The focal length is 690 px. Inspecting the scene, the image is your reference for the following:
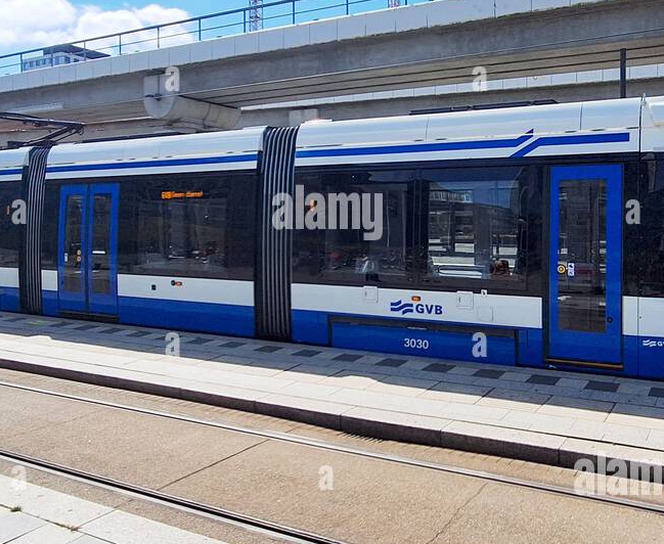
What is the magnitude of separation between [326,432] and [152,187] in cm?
662

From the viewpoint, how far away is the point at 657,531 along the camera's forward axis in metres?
4.98

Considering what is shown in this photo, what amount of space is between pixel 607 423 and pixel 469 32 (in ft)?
52.2

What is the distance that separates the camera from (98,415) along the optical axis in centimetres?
775

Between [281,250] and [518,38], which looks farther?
[518,38]

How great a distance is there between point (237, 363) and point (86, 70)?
2208 cm

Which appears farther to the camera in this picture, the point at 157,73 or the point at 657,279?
the point at 157,73

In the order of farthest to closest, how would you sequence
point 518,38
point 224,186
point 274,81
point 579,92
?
point 579,92
point 274,81
point 518,38
point 224,186

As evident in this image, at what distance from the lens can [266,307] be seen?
11.2 m

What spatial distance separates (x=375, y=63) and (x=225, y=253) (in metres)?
12.6

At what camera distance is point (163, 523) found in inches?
198

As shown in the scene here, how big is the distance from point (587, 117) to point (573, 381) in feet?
11.0

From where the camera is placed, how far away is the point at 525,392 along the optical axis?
326 inches

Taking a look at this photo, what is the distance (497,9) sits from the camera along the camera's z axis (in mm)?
19169

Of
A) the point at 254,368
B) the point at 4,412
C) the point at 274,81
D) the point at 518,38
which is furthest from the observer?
the point at 274,81

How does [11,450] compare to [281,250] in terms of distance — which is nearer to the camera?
[11,450]

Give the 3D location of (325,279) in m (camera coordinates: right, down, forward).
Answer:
(-0.10, 0.11, 10.64)

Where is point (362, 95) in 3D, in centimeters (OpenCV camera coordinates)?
(137, -796, 3114)

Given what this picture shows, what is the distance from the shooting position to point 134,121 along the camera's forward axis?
34.6 metres

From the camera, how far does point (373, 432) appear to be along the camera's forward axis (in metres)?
7.17

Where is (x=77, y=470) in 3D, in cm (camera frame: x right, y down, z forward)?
(-221, 172, 601)

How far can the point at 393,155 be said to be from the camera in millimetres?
10028

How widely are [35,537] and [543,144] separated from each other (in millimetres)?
7254
